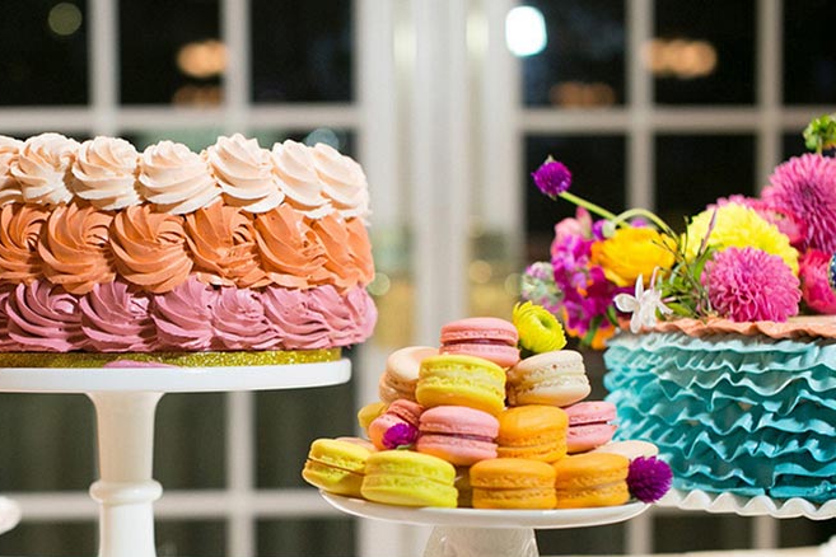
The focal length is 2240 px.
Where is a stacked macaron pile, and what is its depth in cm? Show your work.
Location: (485, 431)
Edge pixels: (314, 441), (654, 449)
Span in the image = √((654 - 314)² + (449 - 441)²) = 340 px
Actual span ≈ 16.1 cm
Distance = focal length · actual span / span in the image = 2240 · 16.1 / 340 = 106.1 cm
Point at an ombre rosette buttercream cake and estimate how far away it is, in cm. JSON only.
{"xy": [121, 251], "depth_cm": 116.8}
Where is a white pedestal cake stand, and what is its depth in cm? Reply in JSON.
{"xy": [131, 485], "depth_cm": 128.3}
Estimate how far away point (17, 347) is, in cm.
118.1
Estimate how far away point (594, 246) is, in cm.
127.8
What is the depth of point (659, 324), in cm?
122.2
